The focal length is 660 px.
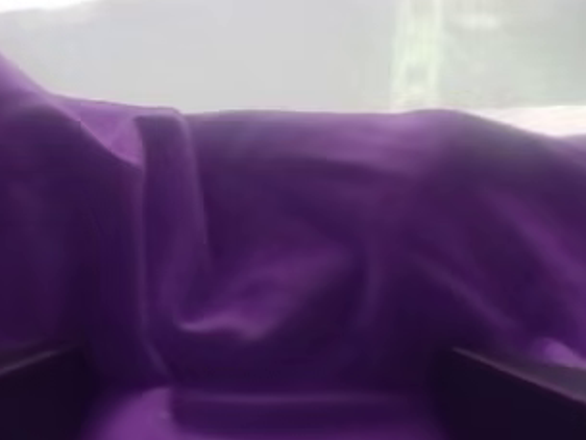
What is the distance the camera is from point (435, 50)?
1.317ft

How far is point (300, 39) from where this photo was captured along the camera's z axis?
38.3cm

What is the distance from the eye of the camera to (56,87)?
0.37 m

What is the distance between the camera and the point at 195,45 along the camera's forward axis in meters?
0.37

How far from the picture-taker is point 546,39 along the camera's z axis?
410 millimetres

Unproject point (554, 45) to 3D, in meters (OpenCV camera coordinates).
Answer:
(0.179, -0.117, 0.414)

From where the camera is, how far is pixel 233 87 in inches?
15.47

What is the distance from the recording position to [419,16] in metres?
0.39

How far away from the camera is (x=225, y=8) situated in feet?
1.20

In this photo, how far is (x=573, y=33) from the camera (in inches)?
16.19
